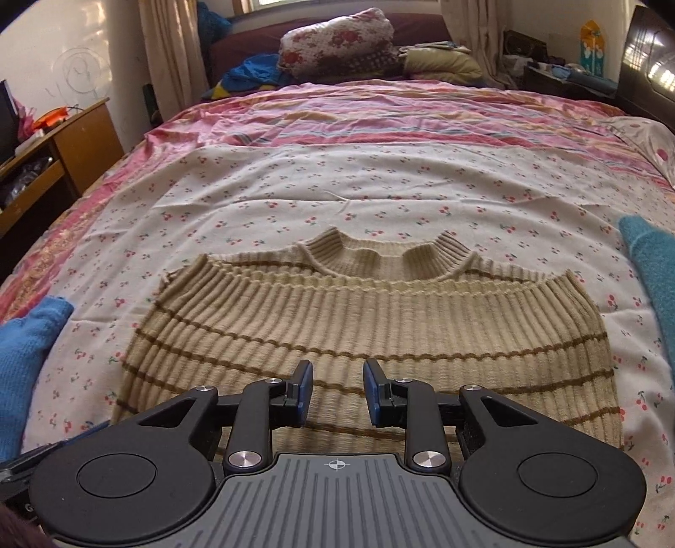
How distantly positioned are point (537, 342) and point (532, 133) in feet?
1.868

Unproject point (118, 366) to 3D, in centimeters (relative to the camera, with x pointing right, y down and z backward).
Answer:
(-19.9, 6.8, -22.9)

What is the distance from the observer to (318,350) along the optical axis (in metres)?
0.210

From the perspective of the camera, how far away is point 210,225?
363 millimetres

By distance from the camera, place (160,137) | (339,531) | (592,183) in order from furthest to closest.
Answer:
(160,137) → (592,183) → (339,531)

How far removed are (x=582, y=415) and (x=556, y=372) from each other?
3.6 centimetres

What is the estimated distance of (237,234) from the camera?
35.2 centimetres

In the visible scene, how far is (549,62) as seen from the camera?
1.165m

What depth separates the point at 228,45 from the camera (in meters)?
1.536

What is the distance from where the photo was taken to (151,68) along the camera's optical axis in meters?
1.451

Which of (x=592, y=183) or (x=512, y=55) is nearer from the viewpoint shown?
(x=592, y=183)

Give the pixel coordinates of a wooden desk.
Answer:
(63, 139)

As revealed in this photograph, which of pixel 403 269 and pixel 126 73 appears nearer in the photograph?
pixel 403 269

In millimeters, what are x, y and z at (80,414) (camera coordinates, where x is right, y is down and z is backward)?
(-235, 113, -200)

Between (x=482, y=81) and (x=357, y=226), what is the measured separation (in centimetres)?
145.8

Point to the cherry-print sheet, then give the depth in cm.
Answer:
[379, 185], 40.1 cm

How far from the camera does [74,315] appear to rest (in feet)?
0.942

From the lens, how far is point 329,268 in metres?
0.284

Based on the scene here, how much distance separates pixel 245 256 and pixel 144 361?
0.139m
